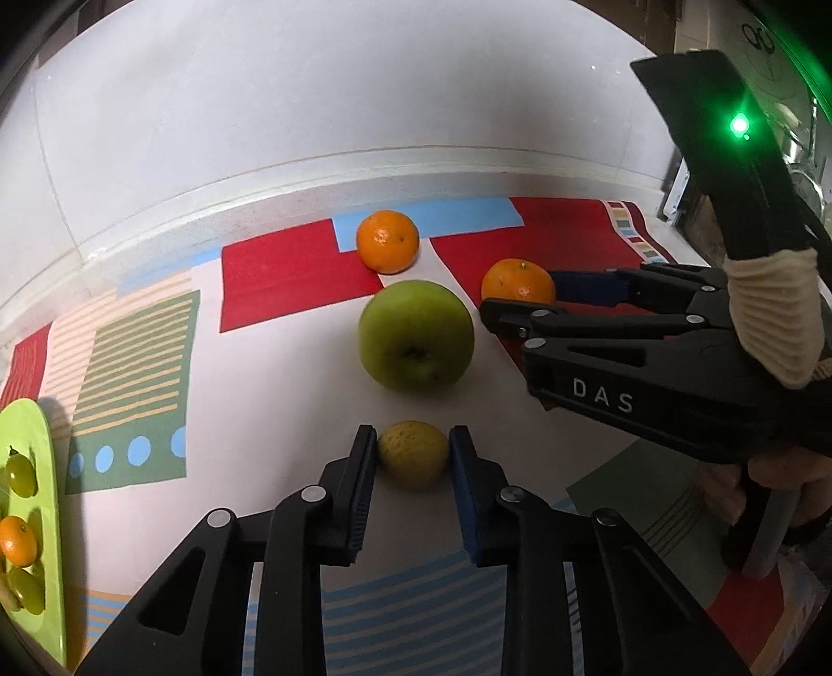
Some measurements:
Query: How far off is the green apple seen at x=414, y=327 from the small orange seen at x=385, y=235? Roughly is fine. Say it as you would aloud.
Result: nine centimetres
Query: What's the actual width across the small orange seen at x=385, y=235? Roughly is fine. Say it as you would aloud.
Result: four centimetres
Query: Does the green apple seen at x=414, y=327 stretch wider than 3.1 centimetres?
Result: yep
